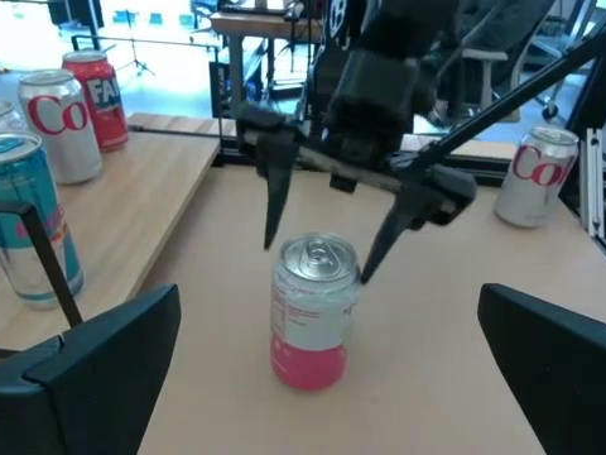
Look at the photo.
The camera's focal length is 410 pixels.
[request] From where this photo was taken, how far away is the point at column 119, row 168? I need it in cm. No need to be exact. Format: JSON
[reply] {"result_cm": 53}
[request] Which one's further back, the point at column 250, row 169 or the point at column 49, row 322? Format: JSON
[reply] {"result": "point at column 250, row 169"}
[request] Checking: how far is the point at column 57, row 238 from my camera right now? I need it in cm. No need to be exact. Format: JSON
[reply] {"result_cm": 31}
